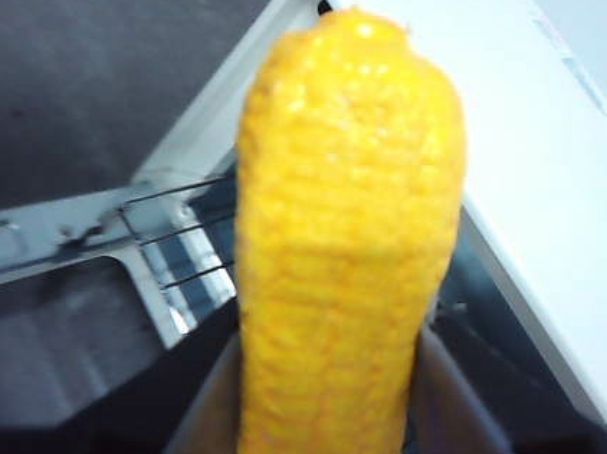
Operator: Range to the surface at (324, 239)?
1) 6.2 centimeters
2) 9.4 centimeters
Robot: 2) 9.4 centimeters
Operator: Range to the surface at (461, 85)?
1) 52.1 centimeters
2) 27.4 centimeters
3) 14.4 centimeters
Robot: 2) 27.4 centimeters
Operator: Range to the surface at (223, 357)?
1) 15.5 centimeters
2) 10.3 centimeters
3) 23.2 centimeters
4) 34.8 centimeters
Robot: 2) 10.3 centimeters
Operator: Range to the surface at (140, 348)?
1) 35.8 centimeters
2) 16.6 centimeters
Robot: 1) 35.8 centimeters
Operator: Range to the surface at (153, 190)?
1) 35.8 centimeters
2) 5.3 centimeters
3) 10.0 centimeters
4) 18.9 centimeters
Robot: 1) 35.8 centimeters
